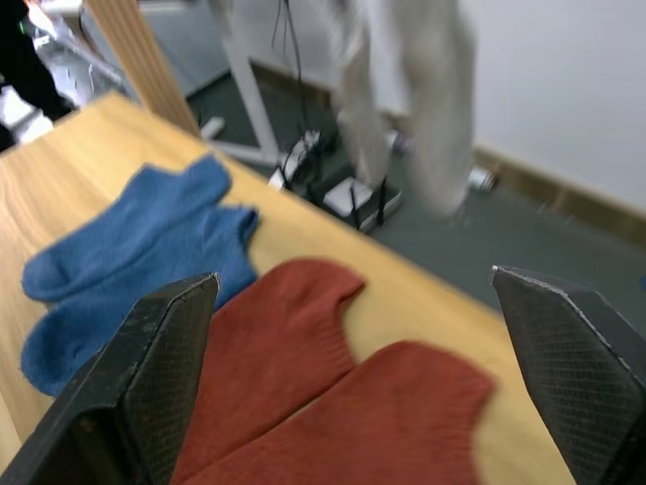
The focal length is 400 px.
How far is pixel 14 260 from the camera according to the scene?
1.101 ft

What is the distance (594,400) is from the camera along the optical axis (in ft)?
0.213

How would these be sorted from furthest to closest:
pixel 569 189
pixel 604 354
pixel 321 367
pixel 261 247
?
pixel 569 189, pixel 261 247, pixel 321 367, pixel 604 354

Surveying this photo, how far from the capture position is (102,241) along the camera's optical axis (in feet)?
1.020

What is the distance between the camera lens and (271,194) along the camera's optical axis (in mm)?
310

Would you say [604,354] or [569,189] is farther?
[569,189]

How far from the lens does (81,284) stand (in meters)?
0.280

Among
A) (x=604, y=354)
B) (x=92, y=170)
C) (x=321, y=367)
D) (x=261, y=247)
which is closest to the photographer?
(x=604, y=354)

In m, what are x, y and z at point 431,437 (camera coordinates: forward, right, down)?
(0.179, 0.050, 0.091)

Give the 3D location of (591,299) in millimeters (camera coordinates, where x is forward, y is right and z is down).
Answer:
(71, 50, 11)

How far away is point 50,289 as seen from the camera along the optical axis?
280 mm

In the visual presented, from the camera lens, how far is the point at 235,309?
0.771ft

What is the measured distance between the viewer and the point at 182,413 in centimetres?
7.5

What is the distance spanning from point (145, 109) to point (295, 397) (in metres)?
0.404

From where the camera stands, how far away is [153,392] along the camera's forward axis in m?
0.064

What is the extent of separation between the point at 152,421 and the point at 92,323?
224 mm

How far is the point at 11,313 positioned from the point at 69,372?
11.3cm

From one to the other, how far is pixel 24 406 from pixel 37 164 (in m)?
0.299

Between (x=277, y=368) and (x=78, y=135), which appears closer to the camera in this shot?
(x=277, y=368)

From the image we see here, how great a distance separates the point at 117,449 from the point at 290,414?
0.153 metres

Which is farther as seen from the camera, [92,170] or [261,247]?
[92,170]

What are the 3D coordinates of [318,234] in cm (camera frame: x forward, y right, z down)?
(27.2, -0.3, -0.3)

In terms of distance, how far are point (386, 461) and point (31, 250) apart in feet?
1.113
